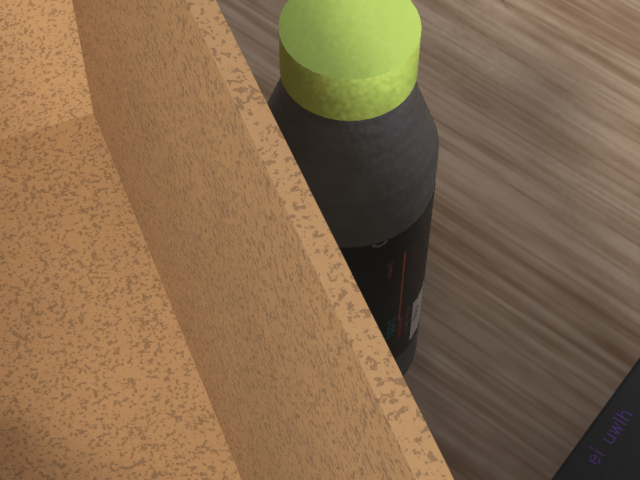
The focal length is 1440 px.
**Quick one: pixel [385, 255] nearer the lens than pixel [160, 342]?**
yes

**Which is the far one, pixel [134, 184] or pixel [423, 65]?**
Of pixel [134, 184] and pixel [423, 65], the one farther from the camera is pixel [423, 65].

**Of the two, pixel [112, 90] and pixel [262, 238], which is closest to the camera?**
Checking pixel [112, 90] against pixel [262, 238], the one with less depth is pixel [262, 238].

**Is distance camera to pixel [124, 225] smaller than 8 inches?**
no

